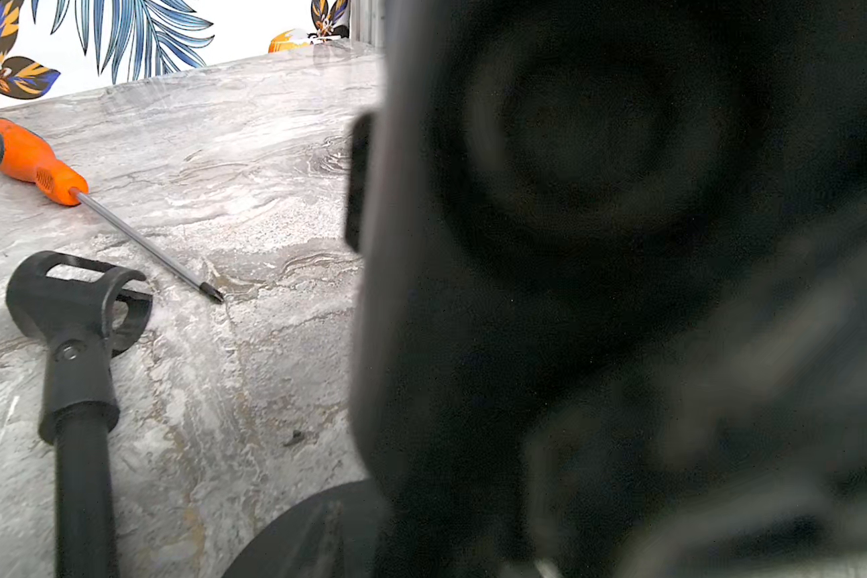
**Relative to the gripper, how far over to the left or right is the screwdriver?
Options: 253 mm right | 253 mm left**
253 mm left

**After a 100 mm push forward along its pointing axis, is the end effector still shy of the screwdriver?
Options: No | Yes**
Yes

